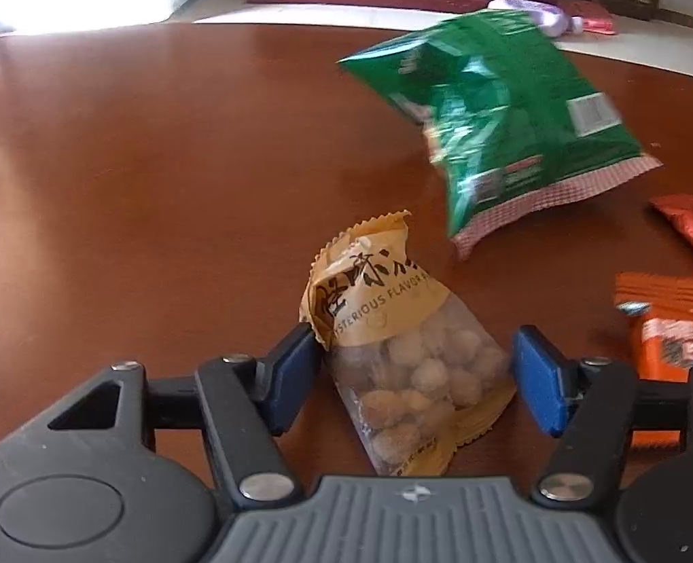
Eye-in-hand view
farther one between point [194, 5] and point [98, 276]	point [194, 5]
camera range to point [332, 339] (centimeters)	14
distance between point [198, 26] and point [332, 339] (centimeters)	38
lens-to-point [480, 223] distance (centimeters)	20
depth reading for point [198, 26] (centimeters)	40
